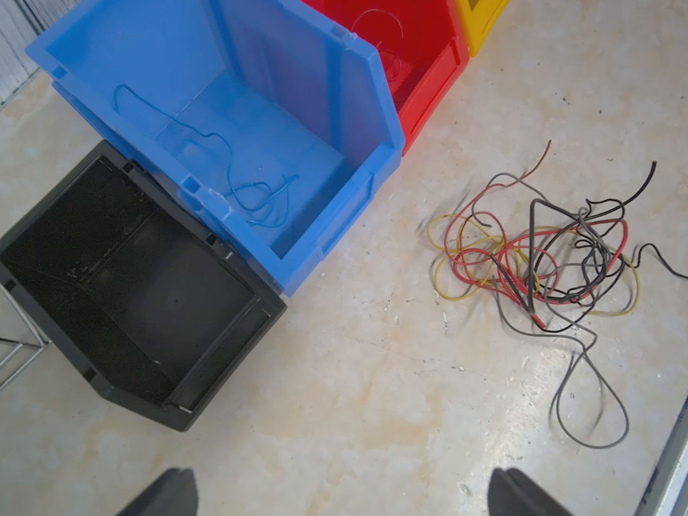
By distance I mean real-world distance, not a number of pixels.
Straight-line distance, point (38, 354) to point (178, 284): 134mm.
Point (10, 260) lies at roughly 233mm from the camera.
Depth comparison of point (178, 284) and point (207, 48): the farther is point (207, 48).
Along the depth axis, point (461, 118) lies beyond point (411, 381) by 82mm.
